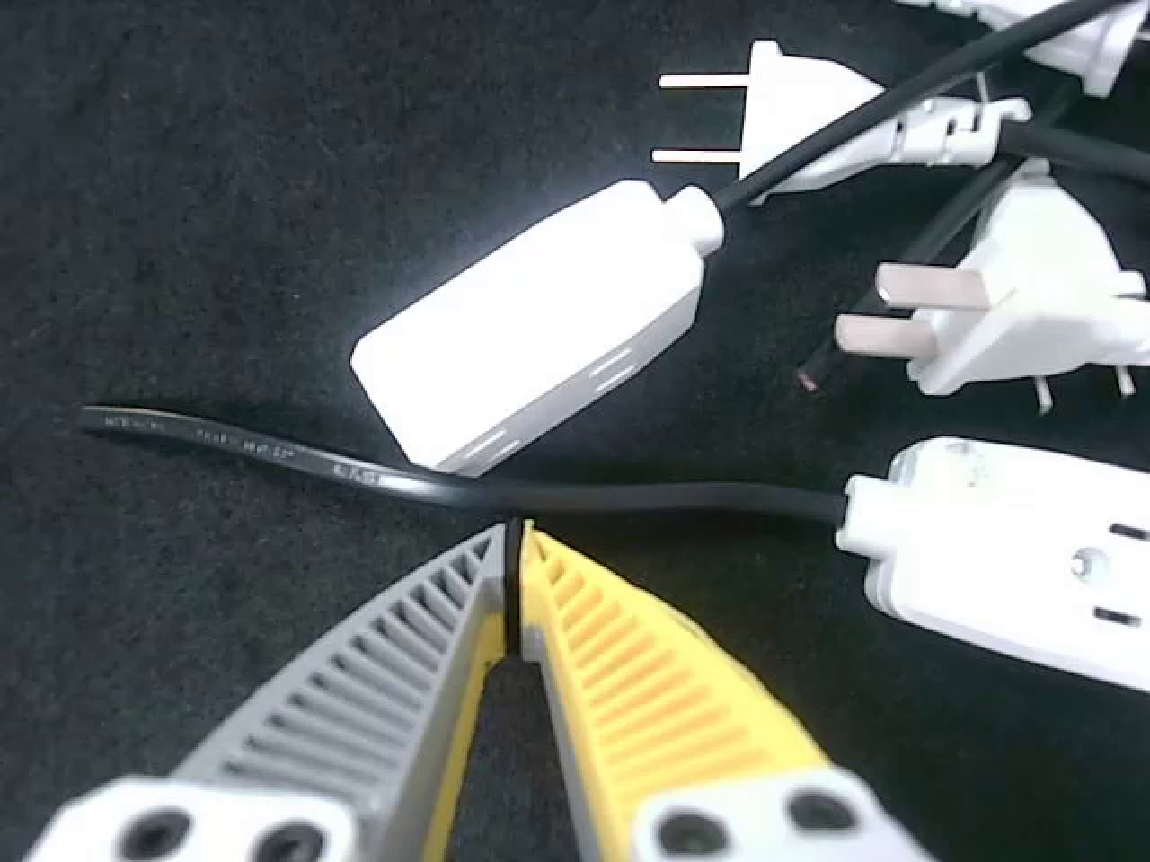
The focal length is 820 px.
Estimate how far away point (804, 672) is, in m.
0.132
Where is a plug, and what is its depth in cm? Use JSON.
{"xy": [1008, 548], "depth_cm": 11.5}
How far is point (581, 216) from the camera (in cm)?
11.2
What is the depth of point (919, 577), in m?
0.117
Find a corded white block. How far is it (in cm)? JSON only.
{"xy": [536, 331], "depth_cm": 11.1}
